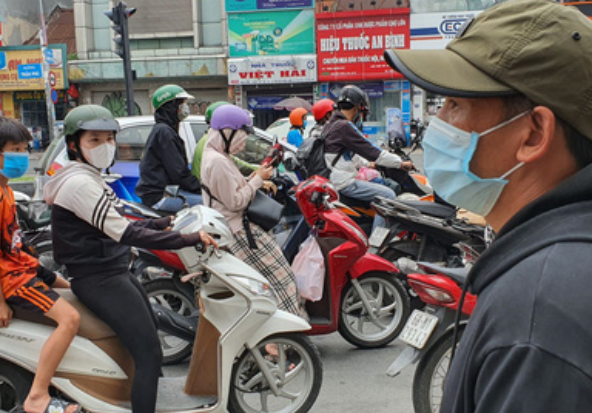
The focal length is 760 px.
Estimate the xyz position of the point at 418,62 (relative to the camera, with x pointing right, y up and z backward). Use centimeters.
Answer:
(21, 24, -129)

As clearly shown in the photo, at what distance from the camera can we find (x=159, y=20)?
3139cm

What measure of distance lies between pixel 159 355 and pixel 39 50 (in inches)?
1210

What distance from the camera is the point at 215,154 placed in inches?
204

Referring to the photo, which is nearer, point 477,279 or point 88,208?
point 477,279

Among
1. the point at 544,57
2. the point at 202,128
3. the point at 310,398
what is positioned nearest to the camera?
the point at 544,57

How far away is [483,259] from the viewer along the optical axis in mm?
1180

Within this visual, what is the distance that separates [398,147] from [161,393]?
1052cm

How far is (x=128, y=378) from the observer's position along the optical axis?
12.7 feet

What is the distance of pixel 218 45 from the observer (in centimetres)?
3104

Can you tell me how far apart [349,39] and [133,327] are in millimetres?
26213

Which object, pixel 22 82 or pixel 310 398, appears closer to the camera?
pixel 310 398

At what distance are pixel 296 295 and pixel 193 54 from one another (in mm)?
26545

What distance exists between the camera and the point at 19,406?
148 inches

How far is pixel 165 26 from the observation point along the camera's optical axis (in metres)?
31.4

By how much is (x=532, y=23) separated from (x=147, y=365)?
2.98 m

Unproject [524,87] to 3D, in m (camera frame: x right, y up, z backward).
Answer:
(0.35, 0.18, -1.17)

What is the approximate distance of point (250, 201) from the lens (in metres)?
5.29

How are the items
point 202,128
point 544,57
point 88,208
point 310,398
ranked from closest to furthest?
point 544,57 < point 88,208 < point 310,398 < point 202,128

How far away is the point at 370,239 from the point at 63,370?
10.4 feet

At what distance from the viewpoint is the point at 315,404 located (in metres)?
4.78

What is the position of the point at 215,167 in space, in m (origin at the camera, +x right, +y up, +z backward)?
(-0.55, 0.27, -5.18)

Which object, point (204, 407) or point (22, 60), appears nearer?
point (204, 407)
